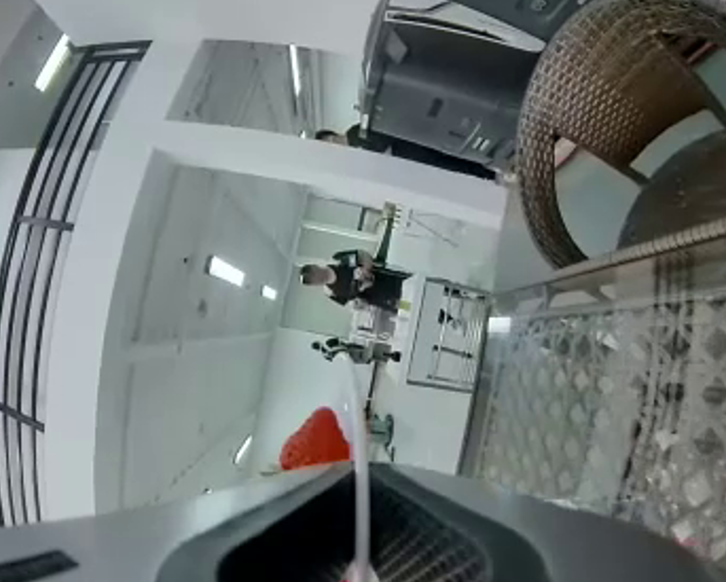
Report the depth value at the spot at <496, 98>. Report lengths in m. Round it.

1.2 m

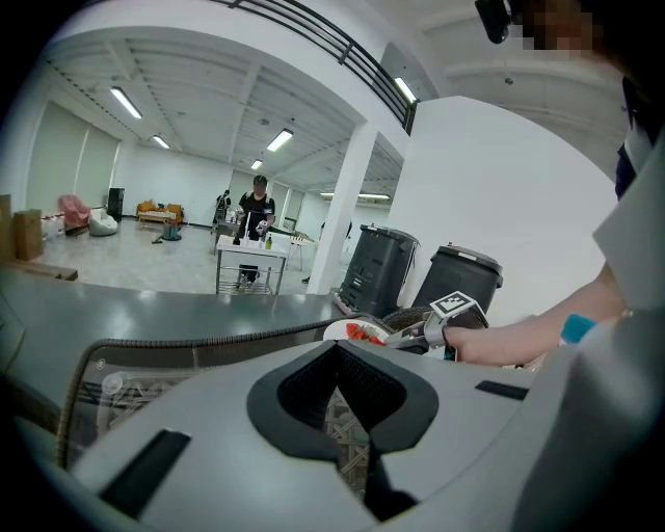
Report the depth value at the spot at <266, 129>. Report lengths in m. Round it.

2.3 m

